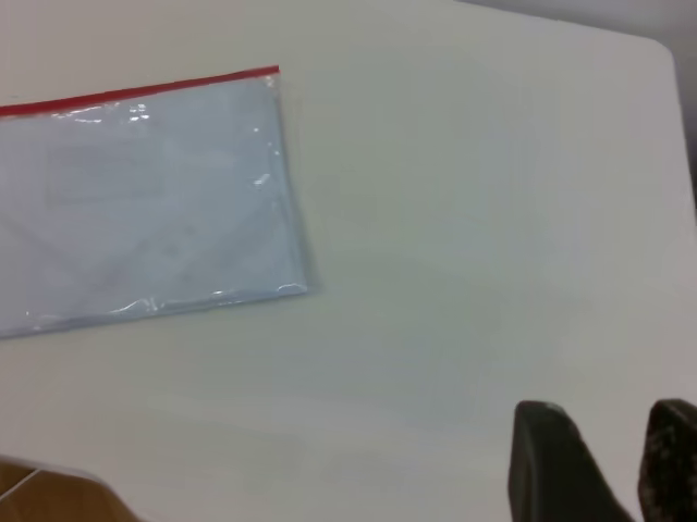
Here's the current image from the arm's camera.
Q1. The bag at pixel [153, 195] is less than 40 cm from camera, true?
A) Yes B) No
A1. B

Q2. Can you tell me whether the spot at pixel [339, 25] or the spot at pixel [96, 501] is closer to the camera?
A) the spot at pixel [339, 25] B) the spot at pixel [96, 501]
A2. B

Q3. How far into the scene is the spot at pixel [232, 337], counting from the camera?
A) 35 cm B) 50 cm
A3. B

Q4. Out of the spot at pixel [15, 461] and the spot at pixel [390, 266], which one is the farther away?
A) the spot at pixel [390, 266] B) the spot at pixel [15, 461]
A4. A

